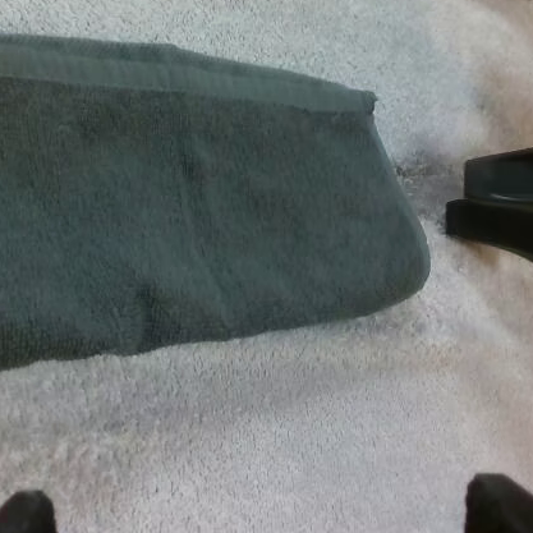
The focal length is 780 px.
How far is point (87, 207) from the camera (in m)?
0.312
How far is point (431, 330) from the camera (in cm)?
47.0
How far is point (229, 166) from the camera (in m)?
0.380
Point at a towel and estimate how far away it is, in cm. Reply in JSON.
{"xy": [63, 198], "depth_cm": 30.6}
